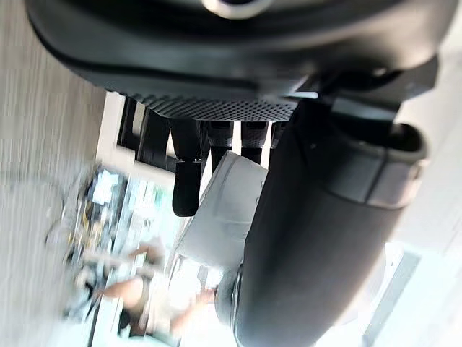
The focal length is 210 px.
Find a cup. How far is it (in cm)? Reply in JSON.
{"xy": [223, 217], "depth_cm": 11.1}
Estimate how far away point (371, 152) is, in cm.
4.2
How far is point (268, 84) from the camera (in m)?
0.048
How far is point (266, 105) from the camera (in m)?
0.076
